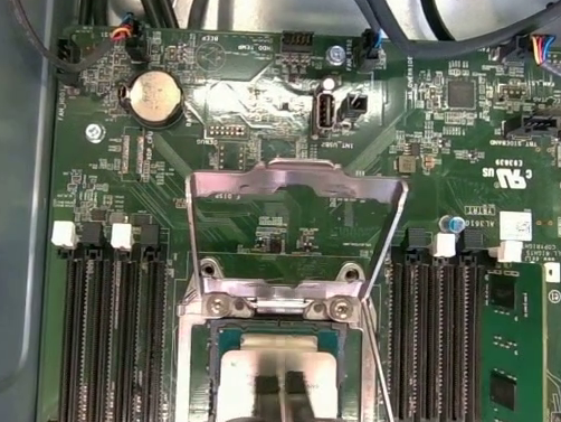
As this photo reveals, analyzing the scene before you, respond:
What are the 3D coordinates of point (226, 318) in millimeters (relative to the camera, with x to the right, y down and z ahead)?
(-20, 40, 165)

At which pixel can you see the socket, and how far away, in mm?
[197, 381], 165 mm

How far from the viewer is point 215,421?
0.163 metres

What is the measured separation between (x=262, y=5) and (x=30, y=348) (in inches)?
6.62

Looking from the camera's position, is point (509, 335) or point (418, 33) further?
point (418, 33)

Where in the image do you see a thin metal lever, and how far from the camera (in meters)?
[384, 395], 0.170 meters

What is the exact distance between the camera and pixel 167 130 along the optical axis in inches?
6.80

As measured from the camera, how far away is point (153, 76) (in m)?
0.168

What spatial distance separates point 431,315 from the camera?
0.566ft

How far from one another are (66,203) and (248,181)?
8.9 cm

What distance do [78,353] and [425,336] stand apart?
0.131 m

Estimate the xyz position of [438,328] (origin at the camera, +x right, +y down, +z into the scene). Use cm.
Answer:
(6.0, 4.5, 17.2)

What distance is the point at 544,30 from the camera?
20.1 cm

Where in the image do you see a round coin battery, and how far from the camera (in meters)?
(154, 94), 0.168 meters

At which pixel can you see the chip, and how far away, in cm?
[286, 355], 16.2 cm

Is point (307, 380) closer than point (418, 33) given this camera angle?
Yes

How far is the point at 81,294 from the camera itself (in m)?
0.162

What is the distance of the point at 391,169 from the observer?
0.588 feet

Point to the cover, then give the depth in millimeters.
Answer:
(293,171), 113 millimeters

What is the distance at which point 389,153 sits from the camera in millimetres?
180

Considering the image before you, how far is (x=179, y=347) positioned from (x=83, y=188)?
0.071 meters
